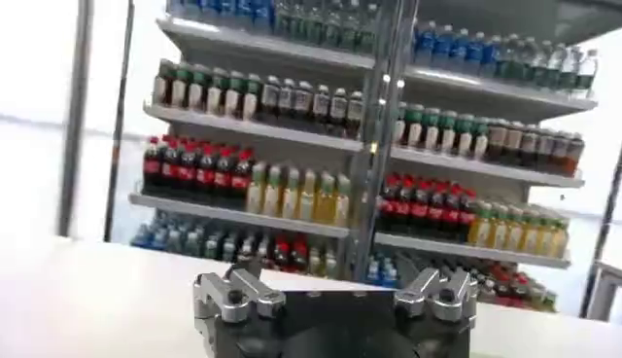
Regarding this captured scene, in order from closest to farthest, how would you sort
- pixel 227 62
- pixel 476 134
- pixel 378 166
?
pixel 378 166
pixel 476 134
pixel 227 62

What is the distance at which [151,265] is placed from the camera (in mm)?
539

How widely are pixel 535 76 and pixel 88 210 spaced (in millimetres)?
2427

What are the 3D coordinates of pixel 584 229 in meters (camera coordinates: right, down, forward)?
(1.766, 0.297, 2.060)

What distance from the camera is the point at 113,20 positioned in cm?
179.6

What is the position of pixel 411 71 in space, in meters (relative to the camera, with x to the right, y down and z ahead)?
(0.424, -0.475, 1.360)

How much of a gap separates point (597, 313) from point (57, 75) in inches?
110.58

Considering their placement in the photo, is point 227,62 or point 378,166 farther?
point 227,62

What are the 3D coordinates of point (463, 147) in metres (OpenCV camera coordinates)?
(0.648, -0.153, 1.371)

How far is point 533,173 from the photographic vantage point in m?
1.369

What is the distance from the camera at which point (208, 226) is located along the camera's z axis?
4.884ft

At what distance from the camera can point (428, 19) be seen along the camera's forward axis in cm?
144.1

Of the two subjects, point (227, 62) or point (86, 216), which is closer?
point (227, 62)

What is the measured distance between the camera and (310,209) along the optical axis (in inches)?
52.04

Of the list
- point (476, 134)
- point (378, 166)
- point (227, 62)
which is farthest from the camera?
point (227, 62)

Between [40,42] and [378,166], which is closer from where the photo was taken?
[378,166]

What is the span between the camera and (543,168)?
1.429 meters

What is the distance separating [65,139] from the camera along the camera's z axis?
1.792 meters

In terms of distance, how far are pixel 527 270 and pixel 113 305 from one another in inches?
86.93

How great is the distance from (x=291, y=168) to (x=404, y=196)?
502 mm

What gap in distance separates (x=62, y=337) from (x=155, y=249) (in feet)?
3.294

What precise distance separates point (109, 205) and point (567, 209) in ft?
8.325

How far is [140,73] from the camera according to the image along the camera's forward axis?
68.13 inches
